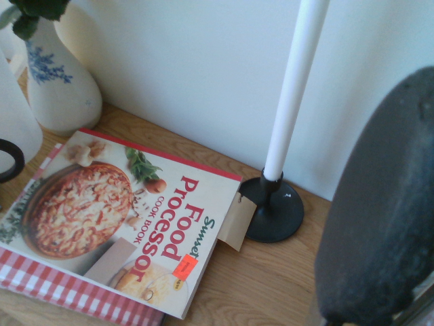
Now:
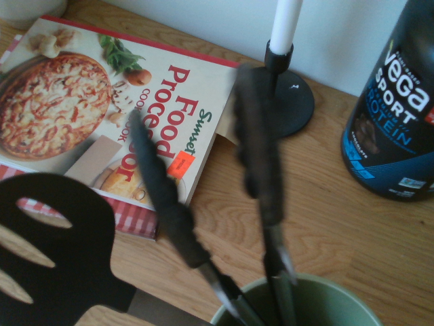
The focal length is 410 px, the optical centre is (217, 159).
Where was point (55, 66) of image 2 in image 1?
[87, 174]
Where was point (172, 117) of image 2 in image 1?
[181, 222]
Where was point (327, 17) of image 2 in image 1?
[312, 147]
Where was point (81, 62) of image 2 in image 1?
[109, 171]
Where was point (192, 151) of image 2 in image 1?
[196, 255]
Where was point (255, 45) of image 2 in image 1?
[255, 158]
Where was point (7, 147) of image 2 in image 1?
[40, 245]
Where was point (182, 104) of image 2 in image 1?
[190, 211]
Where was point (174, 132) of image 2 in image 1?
[182, 237]
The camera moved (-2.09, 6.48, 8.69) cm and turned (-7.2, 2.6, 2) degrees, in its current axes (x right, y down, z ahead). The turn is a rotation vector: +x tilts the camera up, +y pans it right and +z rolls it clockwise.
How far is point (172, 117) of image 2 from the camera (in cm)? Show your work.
Match in image 1: (181, 222)
Lens distortion: small
Without the rotation = (181, 222) rotated by (7.2, -2.6, -2) degrees = (164, 172)
Shift in y = 172 - 117 = 55 px
Pixels from centre = 172 - 159 = 13 px
Depth = (focal length × move down - pixels from centre × move ahead) / shift = (410 × 6.48 - 13 × 8.69) / 55 = (2656.8 - 112.97) / 55 = 2543.83 / 55 = 46.3 cm
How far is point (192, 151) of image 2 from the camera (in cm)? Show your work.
Match in image 1: (196, 255)
Lens distortion: small
Without the rotation = (196, 255) rotated by (7.2, -2.6, -2) degrees = (180, 203)
Shift in y = 203 - 151 = 52 px
Pixels from centre = 203 - 159 = 44 px
Depth = (focal length × move down - pixels from centre × move ahead) / shift = (410 × 6.48 - 44 × 8.69) / 52 = (2656.8 - 382.36) / 52 = 2274.44 / 52 = 43.7 cm
